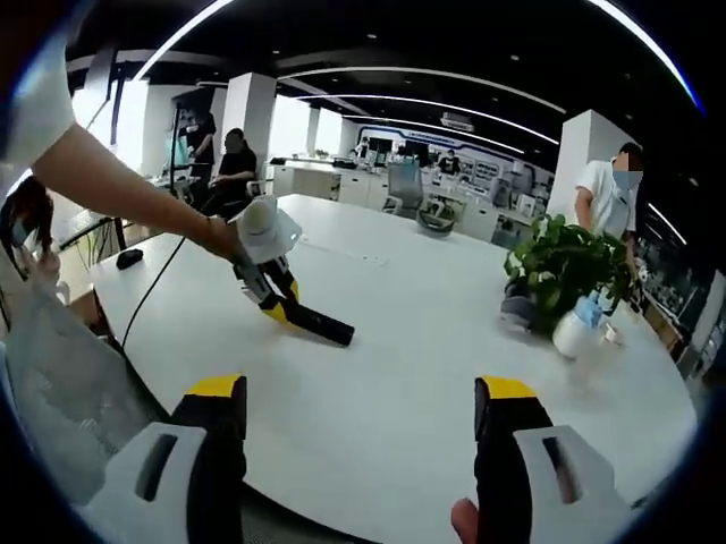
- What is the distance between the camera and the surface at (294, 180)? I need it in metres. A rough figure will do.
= 3.40
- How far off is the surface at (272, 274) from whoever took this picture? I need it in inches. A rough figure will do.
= 14
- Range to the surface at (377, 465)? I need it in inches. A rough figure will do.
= 8
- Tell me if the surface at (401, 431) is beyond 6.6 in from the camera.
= Yes
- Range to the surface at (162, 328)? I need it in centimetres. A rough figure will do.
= 32
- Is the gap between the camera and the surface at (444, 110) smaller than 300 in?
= Yes
